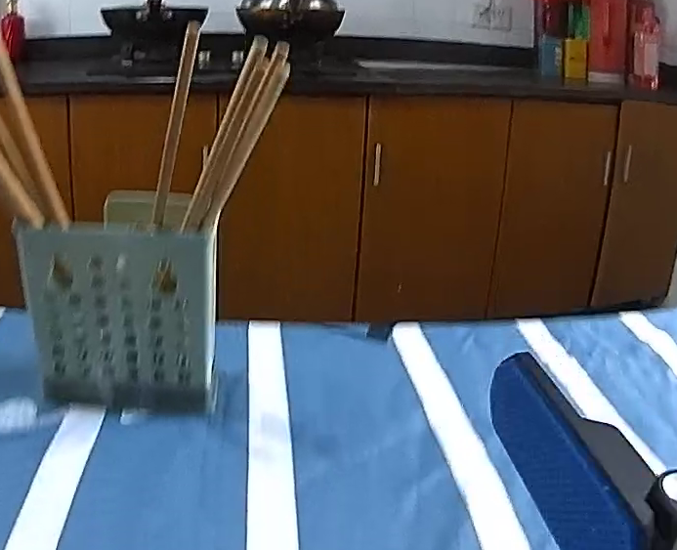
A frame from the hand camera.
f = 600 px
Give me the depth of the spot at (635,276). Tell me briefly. Roughly 1.88m.
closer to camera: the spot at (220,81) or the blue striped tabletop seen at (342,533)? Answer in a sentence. That would be the blue striped tabletop seen at (342,533).
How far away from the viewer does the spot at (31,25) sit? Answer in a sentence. It's roughly 1.72m from the lens.
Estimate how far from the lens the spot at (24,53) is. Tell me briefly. 1.72m.
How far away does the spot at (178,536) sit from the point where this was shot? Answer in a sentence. The spot at (178,536) sits about 0.31m away.
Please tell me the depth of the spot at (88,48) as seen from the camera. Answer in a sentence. It's roughly 1.78m from the lens.
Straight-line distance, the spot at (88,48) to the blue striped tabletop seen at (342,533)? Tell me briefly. Somewhere around 1.89m.
